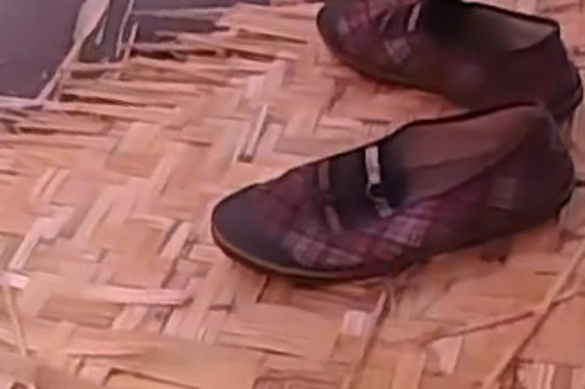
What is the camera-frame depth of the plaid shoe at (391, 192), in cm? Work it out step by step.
Opposite edges: (227, 253), (564, 144)
Real size across the view ≈ 24.9 cm
Size in pixels = √((564 − 227)² + (253 − 144)²) = 354 px
Focal length ≈ 1030 px
Distance = focal length × real size / size in pixels = 1030 × 24.9 / 354 = 72.4 cm
